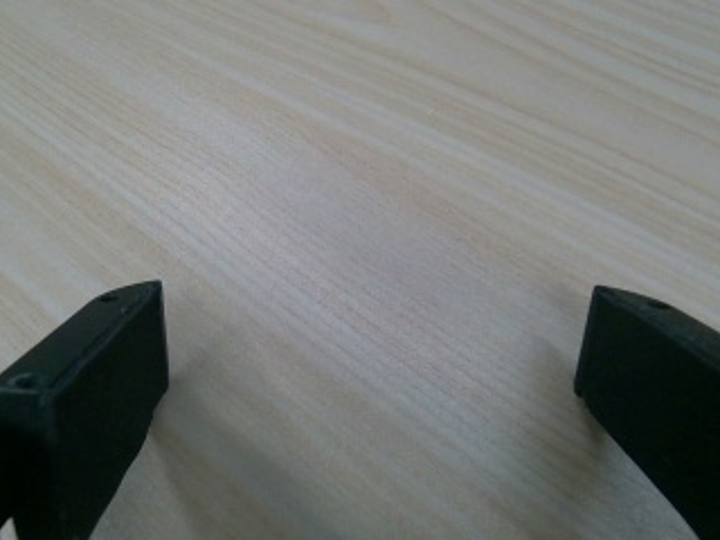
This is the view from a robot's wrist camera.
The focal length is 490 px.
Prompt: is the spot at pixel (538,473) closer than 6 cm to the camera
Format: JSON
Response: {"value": false}

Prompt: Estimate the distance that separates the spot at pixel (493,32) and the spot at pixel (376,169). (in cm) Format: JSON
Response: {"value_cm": 6.9}

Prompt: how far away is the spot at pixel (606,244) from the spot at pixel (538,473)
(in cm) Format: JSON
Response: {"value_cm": 5.9}

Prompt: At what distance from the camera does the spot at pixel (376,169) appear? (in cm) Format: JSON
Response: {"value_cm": 13.0}

